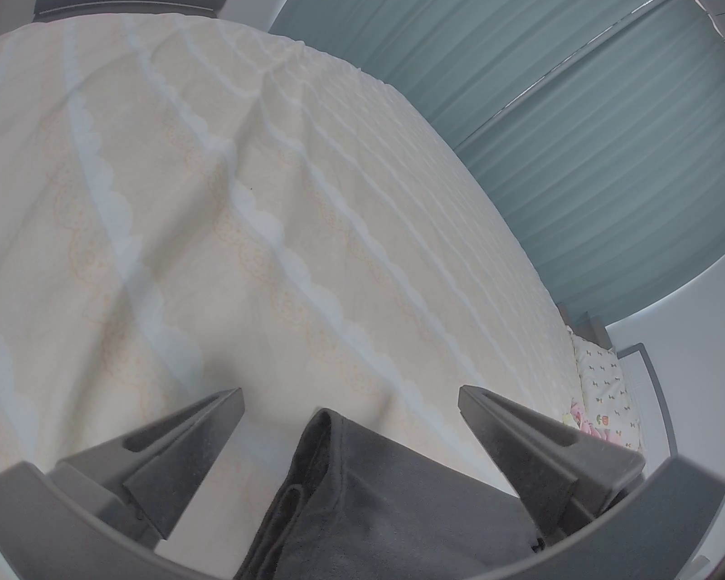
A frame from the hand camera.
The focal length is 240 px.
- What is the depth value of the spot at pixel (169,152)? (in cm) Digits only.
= 10.1
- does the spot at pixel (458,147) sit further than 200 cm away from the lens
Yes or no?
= No
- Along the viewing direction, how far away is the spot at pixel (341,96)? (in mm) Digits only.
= 347
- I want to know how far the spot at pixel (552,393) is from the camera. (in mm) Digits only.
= 425
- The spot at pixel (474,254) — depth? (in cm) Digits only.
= 38.2
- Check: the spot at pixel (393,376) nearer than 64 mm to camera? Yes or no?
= No
